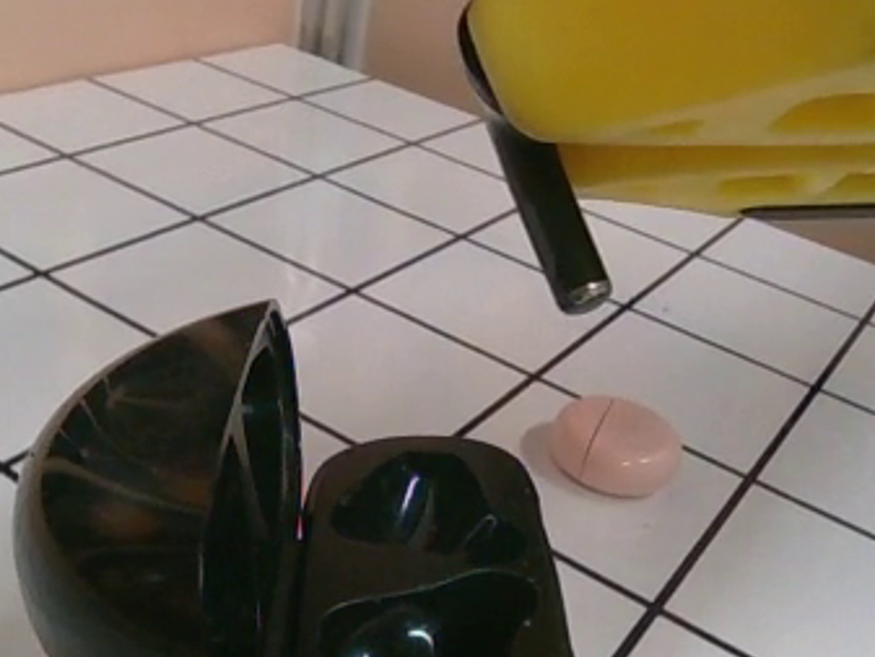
In distance from the camera, the wireless bluetooth earbud compared with the small round pink disc is closer.
Toward the small round pink disc, the wireless bluetooth earbud must move in the image in this vertical direction: down.
